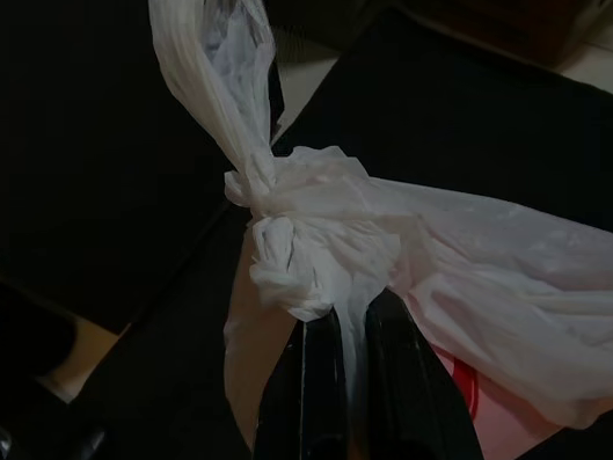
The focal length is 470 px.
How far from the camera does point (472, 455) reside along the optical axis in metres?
0.066

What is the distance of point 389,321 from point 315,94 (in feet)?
3.059

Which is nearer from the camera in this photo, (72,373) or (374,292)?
(374,292)

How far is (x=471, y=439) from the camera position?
0.068 m

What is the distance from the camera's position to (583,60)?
0.940 meters

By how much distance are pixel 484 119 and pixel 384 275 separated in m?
0.924

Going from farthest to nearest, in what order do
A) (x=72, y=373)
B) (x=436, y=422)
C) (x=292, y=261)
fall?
(x=72, y=373)
(x=292, y=261)
(x=436, y=422)

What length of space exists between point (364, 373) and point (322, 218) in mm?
39

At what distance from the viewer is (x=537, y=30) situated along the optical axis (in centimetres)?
88.4

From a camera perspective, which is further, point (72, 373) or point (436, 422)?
point (72, 373)

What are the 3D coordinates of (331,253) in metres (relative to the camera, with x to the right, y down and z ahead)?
(0.005, 0.005, 0.099)

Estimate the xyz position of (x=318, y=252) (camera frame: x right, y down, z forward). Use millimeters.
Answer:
(2, 5, 98)

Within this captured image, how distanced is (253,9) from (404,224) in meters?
0.076

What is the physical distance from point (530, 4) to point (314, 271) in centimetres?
96.5

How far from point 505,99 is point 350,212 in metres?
0.943

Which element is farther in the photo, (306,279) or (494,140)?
(494,140)

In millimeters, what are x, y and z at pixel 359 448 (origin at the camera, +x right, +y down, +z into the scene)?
(9, 37, 79)

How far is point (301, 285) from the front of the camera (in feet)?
0.290

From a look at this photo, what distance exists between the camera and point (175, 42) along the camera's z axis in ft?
0.363

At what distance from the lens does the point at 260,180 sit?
0.368ft

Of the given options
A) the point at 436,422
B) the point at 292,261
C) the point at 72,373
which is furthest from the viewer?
the point at 72,373

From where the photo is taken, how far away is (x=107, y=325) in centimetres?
82.6

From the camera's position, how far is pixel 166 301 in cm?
87.0
